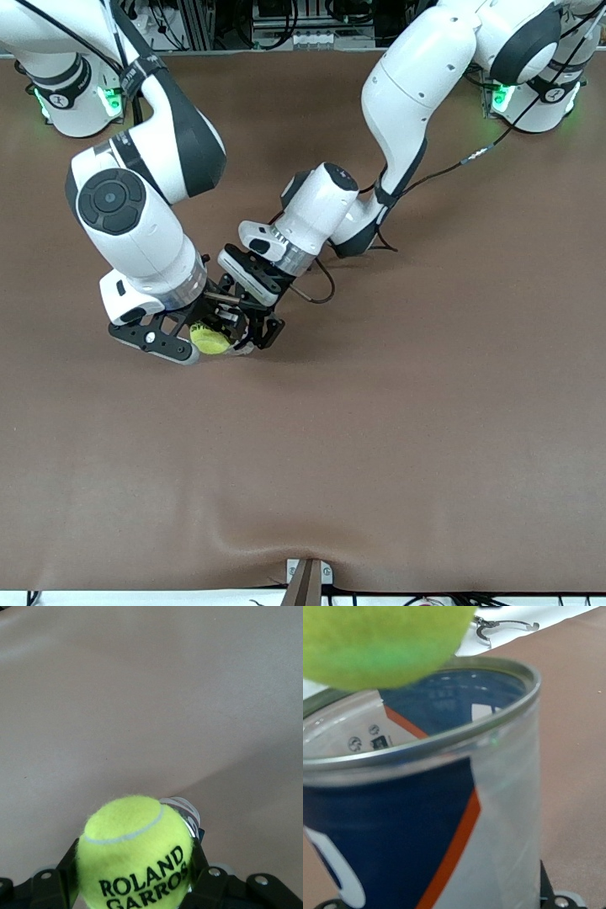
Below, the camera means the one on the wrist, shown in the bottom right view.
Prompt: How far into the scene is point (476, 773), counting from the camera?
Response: Depth: 6.8 centimetres.

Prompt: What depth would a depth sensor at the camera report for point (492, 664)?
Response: Depth: 11.5 centimetres.

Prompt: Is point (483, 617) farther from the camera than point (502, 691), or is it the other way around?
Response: Farther: point (483, 617)

